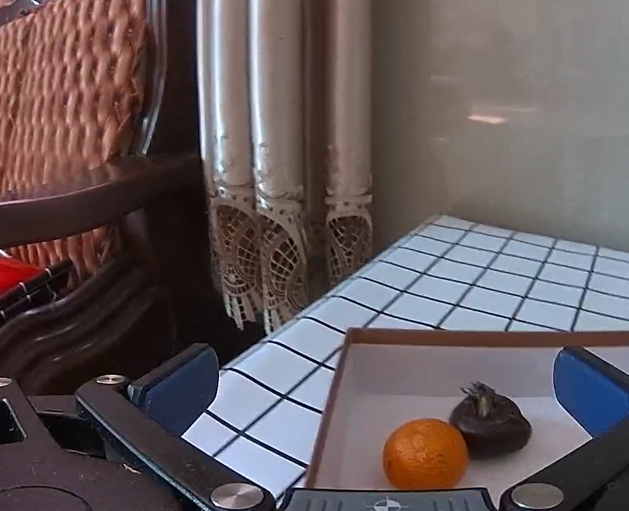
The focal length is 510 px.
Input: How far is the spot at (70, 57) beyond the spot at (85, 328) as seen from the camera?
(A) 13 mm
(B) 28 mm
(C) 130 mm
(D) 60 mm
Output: C
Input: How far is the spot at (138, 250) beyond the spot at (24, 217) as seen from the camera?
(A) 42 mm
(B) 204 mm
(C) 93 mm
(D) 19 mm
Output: B
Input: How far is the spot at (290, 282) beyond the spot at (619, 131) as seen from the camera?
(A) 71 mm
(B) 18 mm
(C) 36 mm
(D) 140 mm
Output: D
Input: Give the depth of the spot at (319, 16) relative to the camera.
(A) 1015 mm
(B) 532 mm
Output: B
